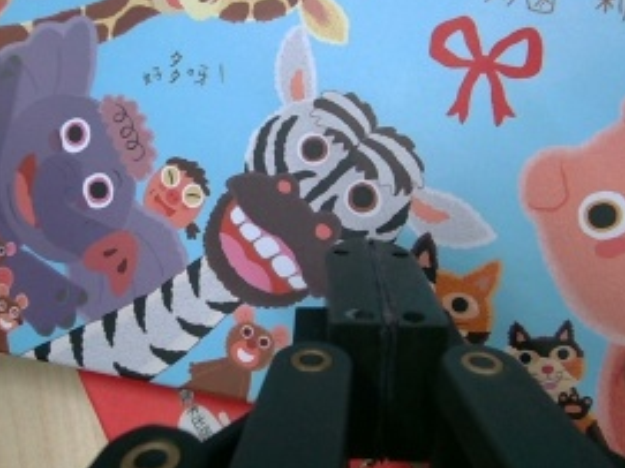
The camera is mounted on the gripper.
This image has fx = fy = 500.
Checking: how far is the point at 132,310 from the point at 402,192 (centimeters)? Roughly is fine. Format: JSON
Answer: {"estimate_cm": 8}
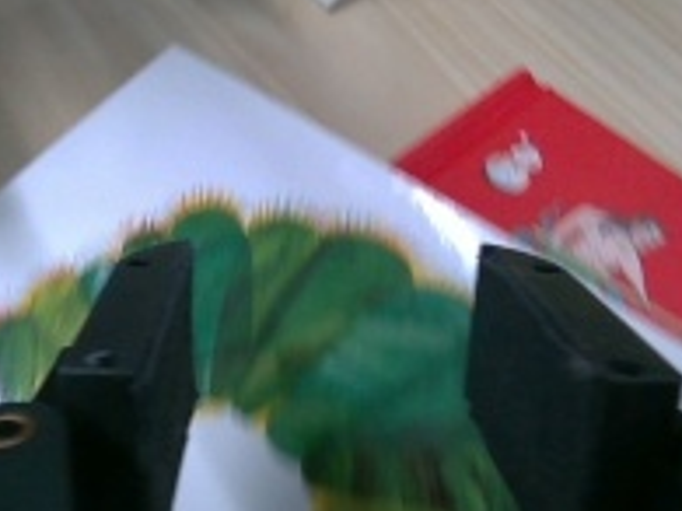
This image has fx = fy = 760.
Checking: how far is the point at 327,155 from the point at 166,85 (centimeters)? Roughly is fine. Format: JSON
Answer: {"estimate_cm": 4}
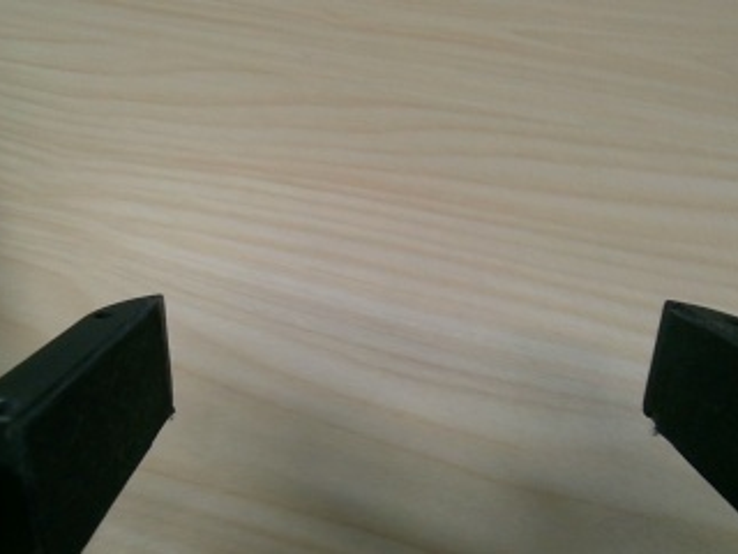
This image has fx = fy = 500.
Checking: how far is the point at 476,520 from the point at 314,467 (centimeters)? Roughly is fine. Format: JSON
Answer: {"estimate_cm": 4}
